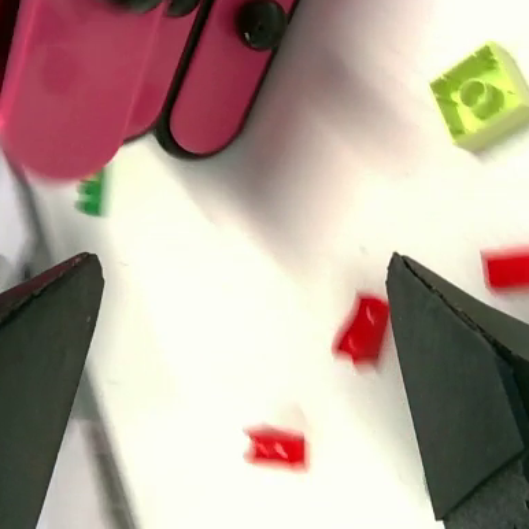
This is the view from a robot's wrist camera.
Advising a photographer using on-camera flash on two matching objects: which risks being overexposed, the small green brick seen at (91, 193) or the lime brick seen at (485, 97)?
(a) the small green brick
(b) the lime brick
(b)

Would turning the camera right reduce the error in centring the lime brick seen at (485, 97)?
(a) no
(b) yes
(b)

For someone facing the camera, would it be right to tell them the small green brick seen at (91, 193) is on their right compared to the lime brick seen at (485, 97)?
(a) yes
(b) no
(a)

After flipping this image so top swaps with bottom, is the pink box seen at (74, 50) on the left or right?
(a) right
(b) left
(b)

Does dragging the small green brick seen at (91, 193) leftward take it away from the middle of the image?
(a) no
(b) yes
(b)

Sweeping a ruler's edge top-to-bottom across the picture, which object does it meet first, the small green brick seen at (91, 193) or the lime brick seen at (485, 97)?
(a) the lime brick
(b) the small green brick
(a)

